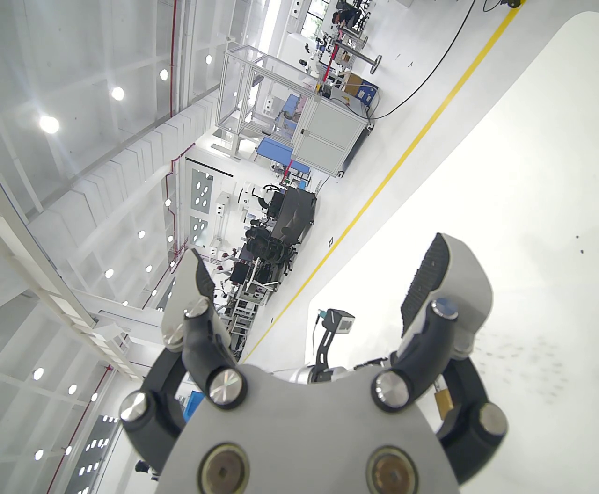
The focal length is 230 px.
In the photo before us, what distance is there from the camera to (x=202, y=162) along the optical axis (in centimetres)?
557.7

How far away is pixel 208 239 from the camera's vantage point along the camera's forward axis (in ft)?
19.988

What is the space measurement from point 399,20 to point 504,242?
4.732 m

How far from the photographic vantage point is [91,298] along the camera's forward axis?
3600 mm

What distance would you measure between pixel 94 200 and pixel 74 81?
154.7 cm

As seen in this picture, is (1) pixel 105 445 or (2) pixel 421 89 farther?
(1) pixel 105 445

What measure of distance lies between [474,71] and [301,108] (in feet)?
7.321

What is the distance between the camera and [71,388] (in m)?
3.761

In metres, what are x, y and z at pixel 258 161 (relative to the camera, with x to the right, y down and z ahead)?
(-1.150, -1.907, 5.766)

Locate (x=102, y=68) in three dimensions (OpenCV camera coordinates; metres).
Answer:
(-2.696, -2.230, 2.702)

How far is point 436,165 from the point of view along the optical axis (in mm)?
1526

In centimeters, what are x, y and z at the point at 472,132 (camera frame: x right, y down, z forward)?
(30.6, -18.5, 39.3)

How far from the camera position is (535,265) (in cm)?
24.4

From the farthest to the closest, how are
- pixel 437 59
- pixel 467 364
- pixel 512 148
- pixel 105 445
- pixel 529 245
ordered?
pixel 105 445 → pixel 437 59 → pixel 512 148 → pixel 529 245 → pixel 467 364

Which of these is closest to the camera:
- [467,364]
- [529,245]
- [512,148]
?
[467,364]

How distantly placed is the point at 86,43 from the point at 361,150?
12.192 feet

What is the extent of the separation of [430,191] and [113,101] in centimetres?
445.7

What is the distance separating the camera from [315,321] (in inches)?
30.84

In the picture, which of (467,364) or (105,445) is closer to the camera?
(467,364)

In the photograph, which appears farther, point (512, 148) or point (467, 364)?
point (512, 148)

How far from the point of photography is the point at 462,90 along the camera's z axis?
149.5cm

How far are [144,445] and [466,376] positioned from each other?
99mm

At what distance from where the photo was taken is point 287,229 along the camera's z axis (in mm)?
4252
